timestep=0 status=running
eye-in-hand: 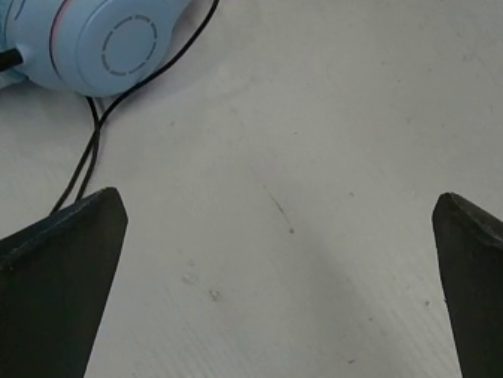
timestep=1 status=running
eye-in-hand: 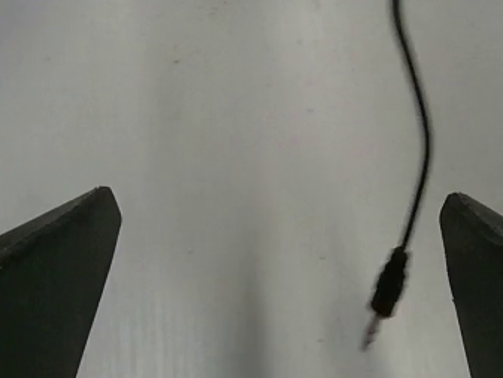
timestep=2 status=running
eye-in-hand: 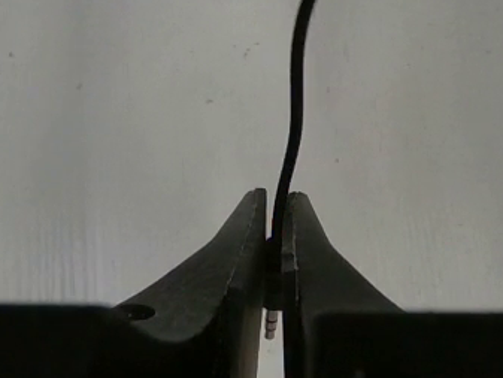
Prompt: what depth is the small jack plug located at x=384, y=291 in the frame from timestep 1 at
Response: 9.9 in from the camera.

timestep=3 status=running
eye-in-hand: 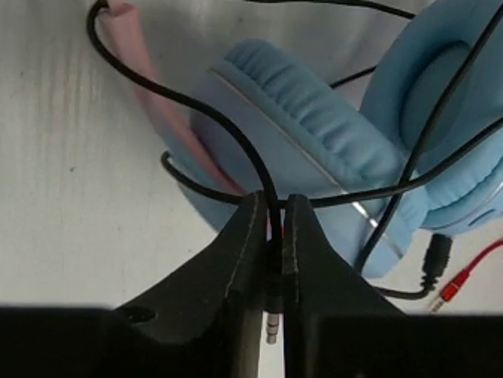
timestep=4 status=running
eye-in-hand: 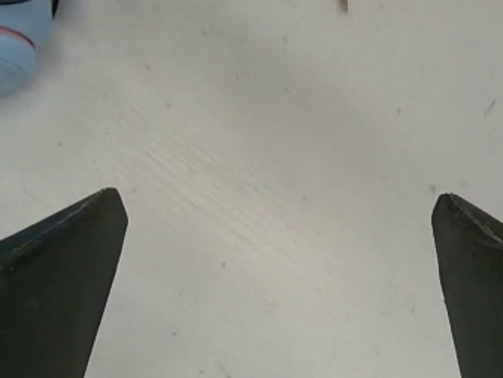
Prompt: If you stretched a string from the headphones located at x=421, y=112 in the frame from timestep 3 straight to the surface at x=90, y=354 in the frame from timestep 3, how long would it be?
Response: Around 7.5 in.

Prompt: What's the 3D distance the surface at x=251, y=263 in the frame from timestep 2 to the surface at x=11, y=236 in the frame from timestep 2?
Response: ~8.4 in

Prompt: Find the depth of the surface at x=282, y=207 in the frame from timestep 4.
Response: The depth is 13.2 in.

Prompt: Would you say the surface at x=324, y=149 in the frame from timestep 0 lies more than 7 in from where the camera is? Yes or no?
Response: yes

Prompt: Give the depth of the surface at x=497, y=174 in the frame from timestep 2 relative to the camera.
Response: About 11.9 in from the camera.

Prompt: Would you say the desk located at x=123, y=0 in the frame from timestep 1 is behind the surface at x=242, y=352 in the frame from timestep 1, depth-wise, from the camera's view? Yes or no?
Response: yes

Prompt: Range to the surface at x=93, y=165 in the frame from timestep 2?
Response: Around 11.5 in.

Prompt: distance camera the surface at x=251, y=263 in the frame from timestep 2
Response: It's about 4.0 in away.

